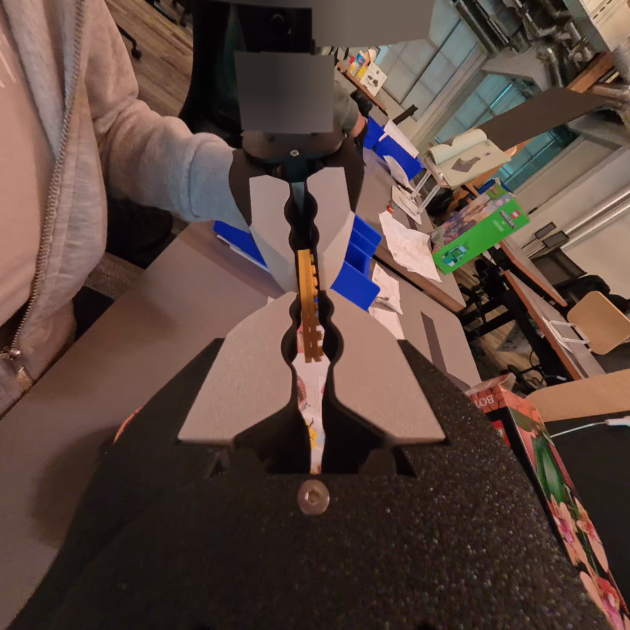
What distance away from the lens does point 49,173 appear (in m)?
0.16

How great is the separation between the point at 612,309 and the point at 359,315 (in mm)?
2118

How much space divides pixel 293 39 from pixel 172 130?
174mm

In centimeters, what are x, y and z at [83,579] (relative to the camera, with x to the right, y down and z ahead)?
(-3.5, 4.0, 4.0)

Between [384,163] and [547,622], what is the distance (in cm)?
162.0

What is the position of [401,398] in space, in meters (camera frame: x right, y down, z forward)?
(0.024, 0.023, 0.073)

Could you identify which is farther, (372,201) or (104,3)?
(372,201)

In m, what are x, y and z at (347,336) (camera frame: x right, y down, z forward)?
(0.012, 0.008, 0.095)

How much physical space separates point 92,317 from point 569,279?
3.48 m

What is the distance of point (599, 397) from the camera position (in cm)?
30.6

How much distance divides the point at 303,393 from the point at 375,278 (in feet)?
1.29

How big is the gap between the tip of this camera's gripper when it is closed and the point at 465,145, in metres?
1.16

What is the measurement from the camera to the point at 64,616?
37mm

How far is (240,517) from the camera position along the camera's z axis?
0.153 ft

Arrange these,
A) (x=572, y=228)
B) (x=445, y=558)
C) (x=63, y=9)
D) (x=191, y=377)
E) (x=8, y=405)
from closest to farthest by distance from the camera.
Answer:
(x=445, y=558)
(x=191, y=377)
(x=63, y=9)
(x=8, y=405)
(x=572, y=228)

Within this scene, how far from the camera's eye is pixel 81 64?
0.499 ft

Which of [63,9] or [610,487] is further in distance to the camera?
[610,487]

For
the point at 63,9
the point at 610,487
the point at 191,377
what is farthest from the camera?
the point at 610,487

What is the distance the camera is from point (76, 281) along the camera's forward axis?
0.653 feet

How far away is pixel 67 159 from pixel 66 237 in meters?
0.05

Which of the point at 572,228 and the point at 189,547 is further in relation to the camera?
the point at 572,228

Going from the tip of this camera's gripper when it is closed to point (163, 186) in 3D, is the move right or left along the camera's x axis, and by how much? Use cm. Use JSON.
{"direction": "left", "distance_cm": 15.6}

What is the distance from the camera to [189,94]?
78.0cm

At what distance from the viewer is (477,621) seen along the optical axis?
3.7 centimetres

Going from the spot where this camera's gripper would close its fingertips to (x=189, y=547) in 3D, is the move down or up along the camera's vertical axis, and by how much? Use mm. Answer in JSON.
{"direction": "down", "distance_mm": 48}

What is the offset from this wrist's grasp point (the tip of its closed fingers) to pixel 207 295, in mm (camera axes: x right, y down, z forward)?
(-145, -16, 217)

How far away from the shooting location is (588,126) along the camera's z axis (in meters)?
4.68
